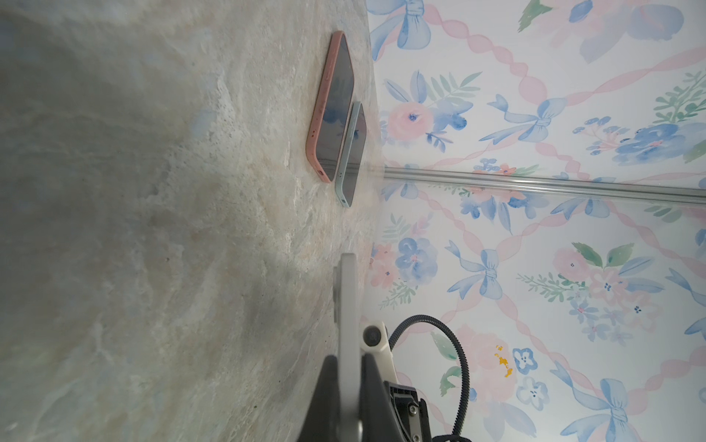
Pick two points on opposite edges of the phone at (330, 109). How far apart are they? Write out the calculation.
Physical span ~ 15.2 cm
Edge pixels: (317, 173), (346, 41)
Span in the image = sqrt((346 - 317)**2 + (173 - 41)**2) = 135 px
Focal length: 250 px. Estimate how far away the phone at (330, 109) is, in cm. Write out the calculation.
Depth = focal length * physical span / span in the image = 250 * 15.2 / 135 = 28.1 cm
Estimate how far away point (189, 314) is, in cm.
13.6
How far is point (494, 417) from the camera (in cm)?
64.8
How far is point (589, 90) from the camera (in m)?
0.498
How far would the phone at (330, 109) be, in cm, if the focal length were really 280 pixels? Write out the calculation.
Depth = focal length * physical span / span in the image = 280 * 15.2 / 135 = 31.5 cm
